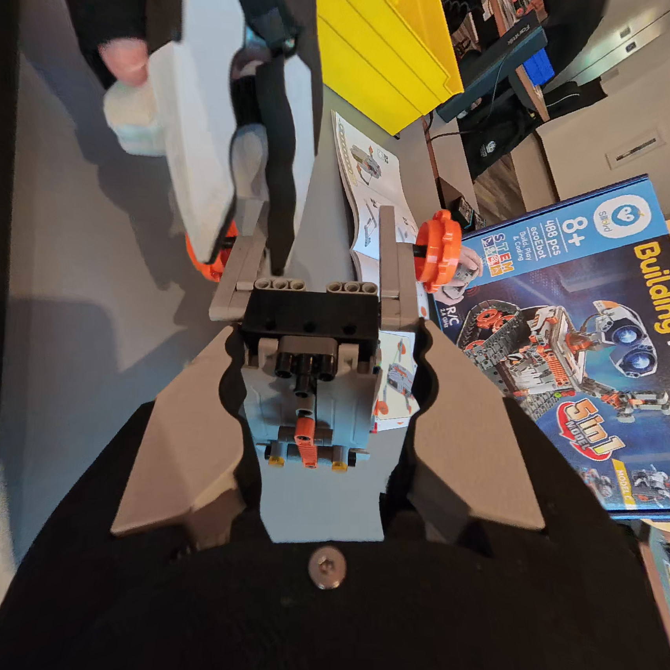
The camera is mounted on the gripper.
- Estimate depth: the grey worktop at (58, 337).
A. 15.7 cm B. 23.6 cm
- A.
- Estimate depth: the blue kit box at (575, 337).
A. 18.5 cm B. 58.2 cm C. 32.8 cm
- C.
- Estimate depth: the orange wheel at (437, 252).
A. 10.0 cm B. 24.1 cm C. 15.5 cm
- C.
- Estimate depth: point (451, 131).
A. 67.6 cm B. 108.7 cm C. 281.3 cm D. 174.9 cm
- A.
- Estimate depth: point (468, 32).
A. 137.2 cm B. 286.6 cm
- B.
